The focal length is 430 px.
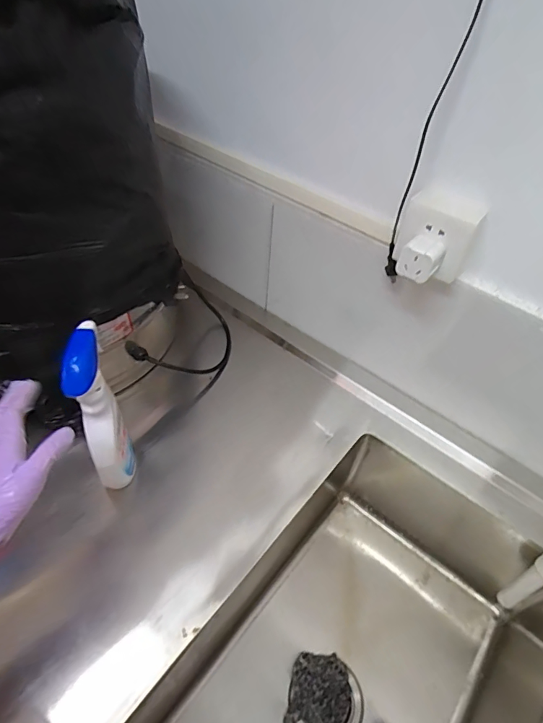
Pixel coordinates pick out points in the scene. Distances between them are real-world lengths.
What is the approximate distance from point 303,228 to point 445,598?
687mm

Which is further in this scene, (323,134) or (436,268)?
(323,134)

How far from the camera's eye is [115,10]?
455 millimetres

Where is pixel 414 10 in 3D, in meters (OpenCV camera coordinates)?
(0.286, -0.706, 0.868)

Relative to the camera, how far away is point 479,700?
0.662 metres

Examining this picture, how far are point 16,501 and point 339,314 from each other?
1.896 ft

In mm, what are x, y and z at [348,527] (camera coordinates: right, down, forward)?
(150, 324, 842)

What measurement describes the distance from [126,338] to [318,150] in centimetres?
72.6

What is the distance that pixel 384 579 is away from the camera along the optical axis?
2.598 feet

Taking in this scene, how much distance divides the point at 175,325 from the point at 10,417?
0.415m

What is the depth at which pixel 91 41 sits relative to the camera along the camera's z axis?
0.430 meters

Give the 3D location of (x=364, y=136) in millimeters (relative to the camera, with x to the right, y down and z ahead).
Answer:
(235, -570, 1095)

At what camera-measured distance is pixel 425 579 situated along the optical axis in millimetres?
784

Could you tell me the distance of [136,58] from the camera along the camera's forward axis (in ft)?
1.589

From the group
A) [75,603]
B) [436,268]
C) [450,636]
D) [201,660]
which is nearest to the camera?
[436,268]

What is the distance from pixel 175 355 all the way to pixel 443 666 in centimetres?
69.6

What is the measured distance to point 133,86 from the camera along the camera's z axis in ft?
1.614

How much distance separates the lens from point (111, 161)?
1.667 ft

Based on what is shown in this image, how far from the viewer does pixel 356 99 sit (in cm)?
99.7

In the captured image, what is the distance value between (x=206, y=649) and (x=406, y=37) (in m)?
1.210

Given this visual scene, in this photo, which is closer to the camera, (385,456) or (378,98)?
(385,456)

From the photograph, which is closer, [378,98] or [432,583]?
[432,583]

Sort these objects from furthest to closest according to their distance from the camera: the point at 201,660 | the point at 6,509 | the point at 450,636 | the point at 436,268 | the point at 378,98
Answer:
the point at 378,98
the point at 450,636
the point at 201,660
the point at 436,268
the point at 6,509
